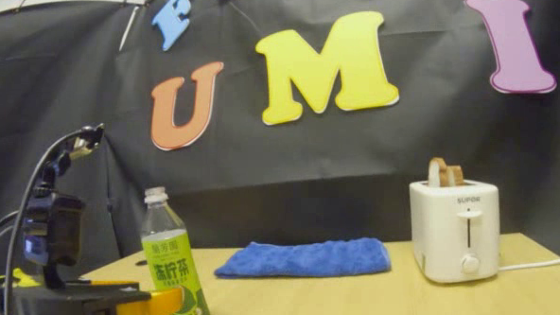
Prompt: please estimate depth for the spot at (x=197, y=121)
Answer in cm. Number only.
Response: 94.8

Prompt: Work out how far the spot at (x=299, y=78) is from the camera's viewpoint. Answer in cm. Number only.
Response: 79.3

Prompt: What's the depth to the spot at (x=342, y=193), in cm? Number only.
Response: 69.3

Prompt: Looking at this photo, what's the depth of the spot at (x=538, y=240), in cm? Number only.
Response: 45.8

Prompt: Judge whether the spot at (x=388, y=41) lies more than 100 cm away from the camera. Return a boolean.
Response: False

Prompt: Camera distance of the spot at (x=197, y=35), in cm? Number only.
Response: 104.1

